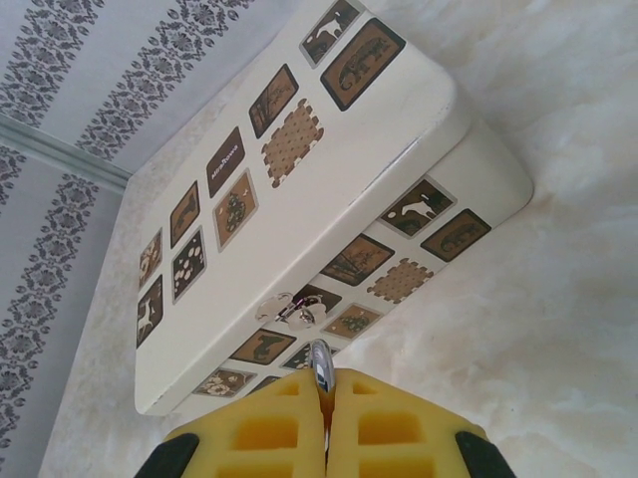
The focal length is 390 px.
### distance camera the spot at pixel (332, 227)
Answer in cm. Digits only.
16

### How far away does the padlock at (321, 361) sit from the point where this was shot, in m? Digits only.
0.09

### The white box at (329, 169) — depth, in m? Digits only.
0.17

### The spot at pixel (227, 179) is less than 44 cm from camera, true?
Yes.

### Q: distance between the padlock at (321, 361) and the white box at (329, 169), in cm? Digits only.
10

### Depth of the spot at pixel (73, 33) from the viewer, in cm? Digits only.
55

